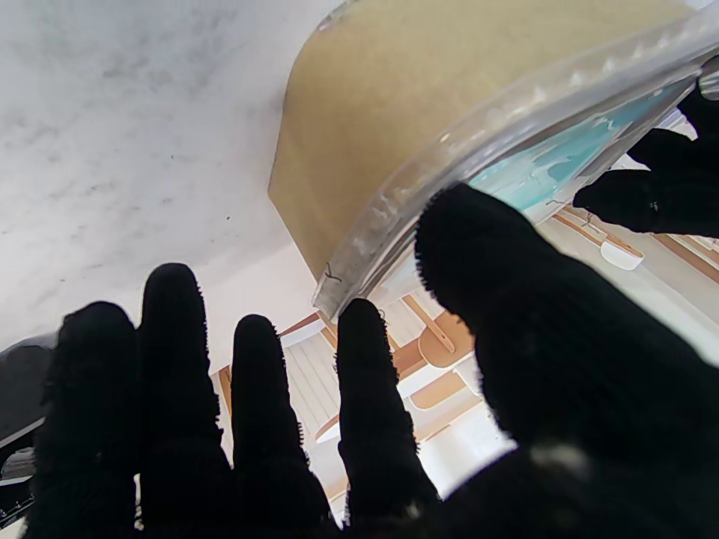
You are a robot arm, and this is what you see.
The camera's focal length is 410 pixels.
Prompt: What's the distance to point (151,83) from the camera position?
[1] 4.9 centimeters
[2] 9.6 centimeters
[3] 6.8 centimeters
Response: [2] 9.6 centimeters

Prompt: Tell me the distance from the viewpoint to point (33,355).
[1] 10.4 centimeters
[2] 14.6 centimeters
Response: [2] 14.6 centimeters

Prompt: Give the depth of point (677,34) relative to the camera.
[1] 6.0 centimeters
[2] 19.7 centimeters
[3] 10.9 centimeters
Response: [3] 10.9 centimeters

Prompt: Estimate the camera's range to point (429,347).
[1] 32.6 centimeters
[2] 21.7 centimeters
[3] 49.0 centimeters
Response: [3] 49.0 centimeters

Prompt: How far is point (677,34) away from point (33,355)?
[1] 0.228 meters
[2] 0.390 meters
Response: [1] 0.228 meters

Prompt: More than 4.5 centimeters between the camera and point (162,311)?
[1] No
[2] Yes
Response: [2] Yes

